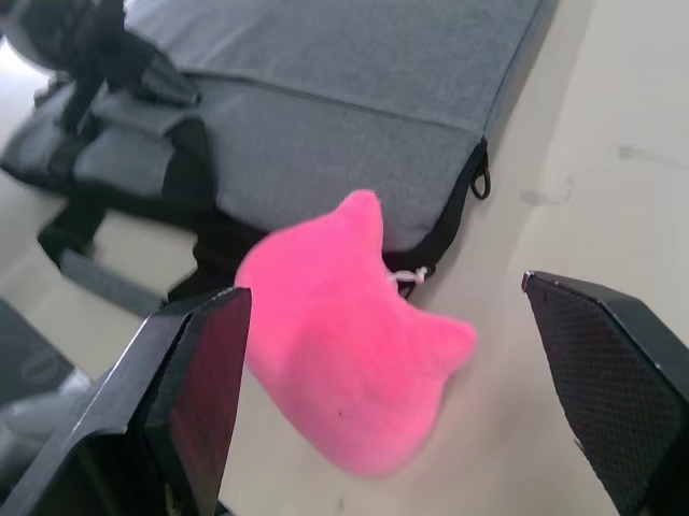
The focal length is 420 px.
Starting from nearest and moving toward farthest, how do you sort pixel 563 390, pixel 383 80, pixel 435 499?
pixel 563 390 → pixel 435 499 → pixel 383 80

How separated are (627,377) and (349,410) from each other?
95 millimetres

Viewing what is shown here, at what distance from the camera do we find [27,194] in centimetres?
37.8

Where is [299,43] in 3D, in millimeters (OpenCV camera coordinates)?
(-30, -149, 293)

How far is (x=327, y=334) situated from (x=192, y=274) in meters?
0.138

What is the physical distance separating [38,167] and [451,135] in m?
0.306

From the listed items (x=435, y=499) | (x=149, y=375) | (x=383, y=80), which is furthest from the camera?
(x=383, y=80)

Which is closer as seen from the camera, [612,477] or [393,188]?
[612,477]

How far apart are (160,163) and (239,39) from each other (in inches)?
5.13

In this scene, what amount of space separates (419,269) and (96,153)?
241mm

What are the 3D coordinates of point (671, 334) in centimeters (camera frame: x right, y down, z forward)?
(5.2, 1.2, 6.6)

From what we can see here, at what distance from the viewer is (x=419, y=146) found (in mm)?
216

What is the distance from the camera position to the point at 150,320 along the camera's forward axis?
72mm

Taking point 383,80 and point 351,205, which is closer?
point 351,205

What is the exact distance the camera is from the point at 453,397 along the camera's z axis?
179 mm

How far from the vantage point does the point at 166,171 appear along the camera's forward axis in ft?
0.833

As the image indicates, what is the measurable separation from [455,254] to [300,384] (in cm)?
11.4

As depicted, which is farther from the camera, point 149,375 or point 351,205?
point 351,205

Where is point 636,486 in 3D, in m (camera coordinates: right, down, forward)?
(0.046, 0.035, 0.065)

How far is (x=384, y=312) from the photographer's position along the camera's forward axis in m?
0.150

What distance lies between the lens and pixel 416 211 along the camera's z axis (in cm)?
19.9

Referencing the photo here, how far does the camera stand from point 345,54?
0.894 ft

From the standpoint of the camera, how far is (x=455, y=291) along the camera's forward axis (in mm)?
207
